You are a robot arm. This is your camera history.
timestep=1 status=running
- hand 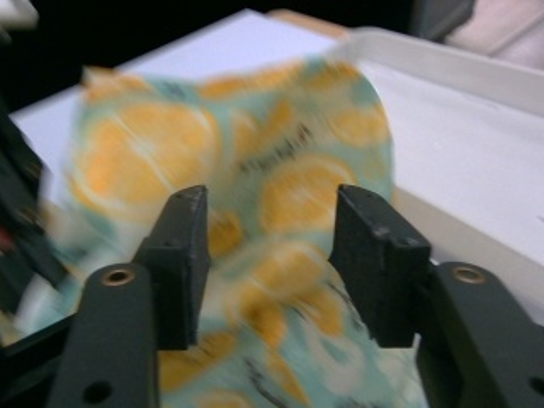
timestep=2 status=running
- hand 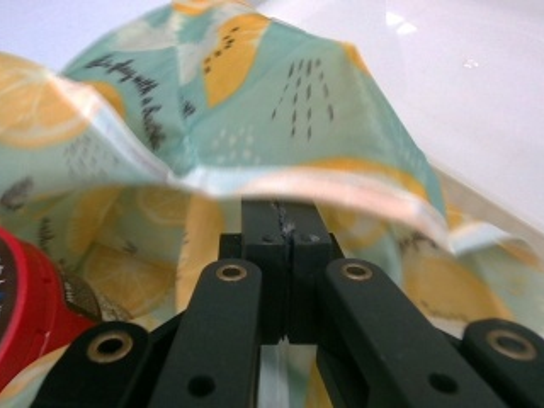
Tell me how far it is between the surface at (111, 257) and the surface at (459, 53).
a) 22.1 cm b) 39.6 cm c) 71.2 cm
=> a)
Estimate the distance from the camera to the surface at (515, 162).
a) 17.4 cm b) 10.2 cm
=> a)
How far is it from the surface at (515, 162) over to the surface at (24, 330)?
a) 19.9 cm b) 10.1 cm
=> a)
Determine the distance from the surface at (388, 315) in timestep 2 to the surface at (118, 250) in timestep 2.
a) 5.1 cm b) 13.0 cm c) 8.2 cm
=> b)
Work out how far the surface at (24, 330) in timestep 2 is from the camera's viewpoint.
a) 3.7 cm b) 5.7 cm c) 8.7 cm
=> c)
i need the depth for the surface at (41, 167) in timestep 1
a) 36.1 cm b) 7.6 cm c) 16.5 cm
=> c)
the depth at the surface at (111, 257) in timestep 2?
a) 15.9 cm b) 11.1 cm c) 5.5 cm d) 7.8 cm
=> a)
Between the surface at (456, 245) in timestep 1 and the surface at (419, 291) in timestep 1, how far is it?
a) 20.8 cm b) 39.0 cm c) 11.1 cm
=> a)
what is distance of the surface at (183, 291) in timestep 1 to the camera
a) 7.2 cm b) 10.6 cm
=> a)
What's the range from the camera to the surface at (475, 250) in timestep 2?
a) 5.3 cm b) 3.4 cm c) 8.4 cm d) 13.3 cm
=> d)
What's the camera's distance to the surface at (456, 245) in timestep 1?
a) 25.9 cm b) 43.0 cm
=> a)
